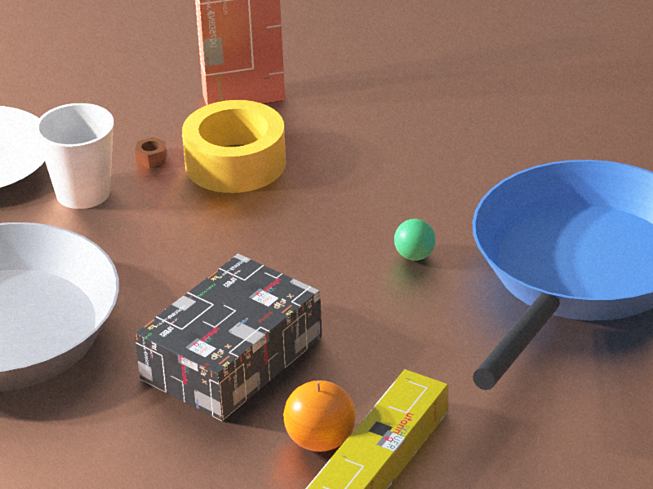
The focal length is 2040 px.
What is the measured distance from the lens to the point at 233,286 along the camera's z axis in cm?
198.2

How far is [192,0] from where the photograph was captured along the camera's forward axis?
254.8 centimetres

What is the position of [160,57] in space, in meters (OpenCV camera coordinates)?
(-0.199, -0.225, 2.441)

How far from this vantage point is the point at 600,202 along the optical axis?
2161mm

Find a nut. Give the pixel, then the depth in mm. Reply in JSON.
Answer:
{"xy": [151, 151], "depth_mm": 2250}

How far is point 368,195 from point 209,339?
352mm

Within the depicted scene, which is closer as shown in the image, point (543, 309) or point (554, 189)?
point (543, 309)

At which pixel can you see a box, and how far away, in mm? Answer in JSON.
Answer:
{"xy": [228, 336], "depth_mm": 1921}

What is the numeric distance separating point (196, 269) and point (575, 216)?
1.326ft

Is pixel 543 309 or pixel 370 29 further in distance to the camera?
pixel 370 29

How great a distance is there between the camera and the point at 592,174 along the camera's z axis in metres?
2.160

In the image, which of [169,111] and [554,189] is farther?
[169,111]

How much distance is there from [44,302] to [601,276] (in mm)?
566

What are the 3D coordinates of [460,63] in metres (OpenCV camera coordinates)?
(0.159, -0.214, 2.408)

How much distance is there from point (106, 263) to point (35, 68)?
0.463 metres

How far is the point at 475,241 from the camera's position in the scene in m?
2.127

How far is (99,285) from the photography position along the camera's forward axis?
2.051 meters

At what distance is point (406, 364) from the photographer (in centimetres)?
197.1

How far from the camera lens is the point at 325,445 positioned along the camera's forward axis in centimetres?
185.0
